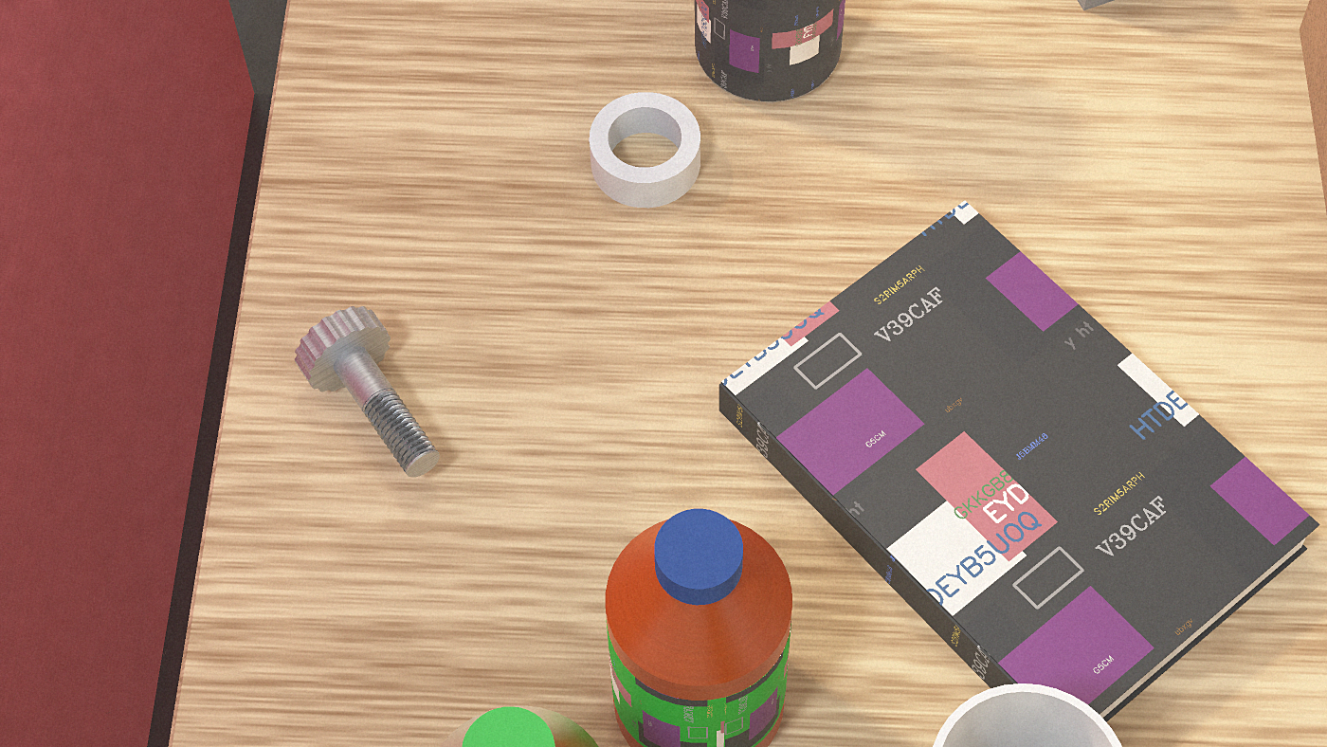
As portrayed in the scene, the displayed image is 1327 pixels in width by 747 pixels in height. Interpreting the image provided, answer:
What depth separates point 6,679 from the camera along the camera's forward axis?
1288 mm

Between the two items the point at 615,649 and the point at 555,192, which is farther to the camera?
the point at 555,192

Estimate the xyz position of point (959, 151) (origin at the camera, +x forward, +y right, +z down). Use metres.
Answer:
(1.031, 0.130, -0.098)

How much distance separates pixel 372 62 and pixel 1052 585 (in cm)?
39.2

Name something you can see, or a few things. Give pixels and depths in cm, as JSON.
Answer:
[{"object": "bottle", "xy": [699, 634], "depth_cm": 80.0}]

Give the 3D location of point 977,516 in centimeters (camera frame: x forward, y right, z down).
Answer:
(91.7, 12.3, 5.6)

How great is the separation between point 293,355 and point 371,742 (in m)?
0.177

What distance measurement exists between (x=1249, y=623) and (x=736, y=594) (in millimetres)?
237

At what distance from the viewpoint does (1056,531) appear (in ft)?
2.996

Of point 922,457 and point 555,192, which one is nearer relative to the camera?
point 922,457

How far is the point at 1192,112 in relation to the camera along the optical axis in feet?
3.410

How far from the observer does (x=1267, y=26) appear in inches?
41.84

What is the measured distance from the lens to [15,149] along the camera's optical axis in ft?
4.178

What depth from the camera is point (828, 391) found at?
946 millimetres

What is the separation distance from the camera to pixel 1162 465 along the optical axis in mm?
927

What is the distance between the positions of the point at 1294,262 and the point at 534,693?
0.374 meters

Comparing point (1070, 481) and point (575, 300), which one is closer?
point (1070, 481)

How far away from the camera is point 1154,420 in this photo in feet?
3.074
